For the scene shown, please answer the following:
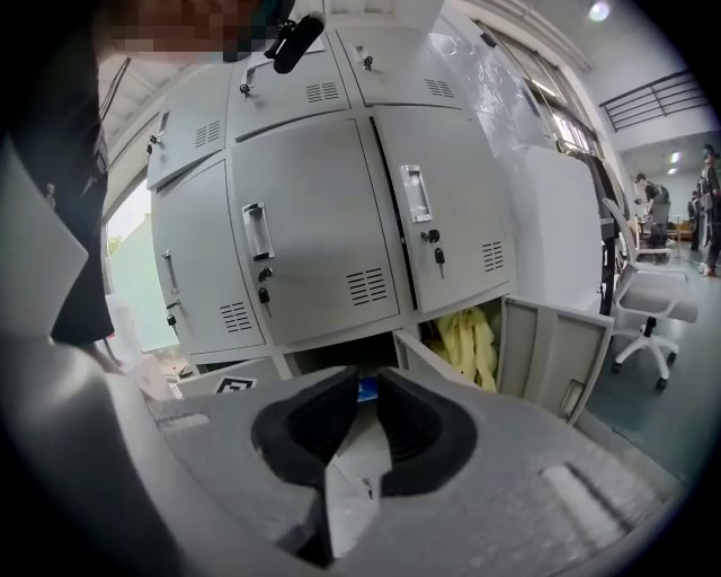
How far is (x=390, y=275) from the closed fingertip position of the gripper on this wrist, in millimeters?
234

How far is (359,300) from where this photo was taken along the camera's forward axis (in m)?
0.320

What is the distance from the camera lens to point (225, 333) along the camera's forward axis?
1.039 feet

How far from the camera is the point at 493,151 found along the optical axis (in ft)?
1.016

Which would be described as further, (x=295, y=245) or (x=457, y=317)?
(x=457, y=317)

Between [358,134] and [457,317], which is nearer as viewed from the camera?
[358,134]

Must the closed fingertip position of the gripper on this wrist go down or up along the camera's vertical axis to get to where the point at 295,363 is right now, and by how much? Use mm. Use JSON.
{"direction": "down", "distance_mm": 131}

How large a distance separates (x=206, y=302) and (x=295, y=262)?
246 millimetres

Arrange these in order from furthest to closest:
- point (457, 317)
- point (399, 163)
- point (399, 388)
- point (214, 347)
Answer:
point (457, 317) > point (214, 347) > point (399, 163) > point (399, 388)

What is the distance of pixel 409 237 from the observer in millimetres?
288

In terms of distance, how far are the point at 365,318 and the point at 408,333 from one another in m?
0.099

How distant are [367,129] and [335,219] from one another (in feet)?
0.684

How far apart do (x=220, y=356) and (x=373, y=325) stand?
14.97 inches

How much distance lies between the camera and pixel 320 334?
317mm

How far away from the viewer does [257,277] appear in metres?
0.284

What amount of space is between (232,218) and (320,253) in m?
0.205

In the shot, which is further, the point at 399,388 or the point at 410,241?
the point at 410,241

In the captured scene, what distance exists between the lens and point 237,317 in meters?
0.314

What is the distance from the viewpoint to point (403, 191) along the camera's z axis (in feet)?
0.889

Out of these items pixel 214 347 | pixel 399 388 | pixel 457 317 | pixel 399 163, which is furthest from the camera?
pixel 457 317

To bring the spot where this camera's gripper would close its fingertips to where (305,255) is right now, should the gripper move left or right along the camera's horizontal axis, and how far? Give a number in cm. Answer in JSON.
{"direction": "left", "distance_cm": 9.7}

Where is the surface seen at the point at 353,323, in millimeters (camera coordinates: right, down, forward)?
(-21, 76, 325)

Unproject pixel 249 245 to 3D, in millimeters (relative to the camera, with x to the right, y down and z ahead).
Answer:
(-210, -73, 275)

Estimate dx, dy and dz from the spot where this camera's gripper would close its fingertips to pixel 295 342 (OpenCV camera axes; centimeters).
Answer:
(-13.4, 6.6, 22.3)

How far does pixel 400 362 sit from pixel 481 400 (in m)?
0.318

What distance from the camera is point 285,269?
0.957 feet

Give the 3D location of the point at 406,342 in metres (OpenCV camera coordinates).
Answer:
(0.078, 0.106, 0.302)
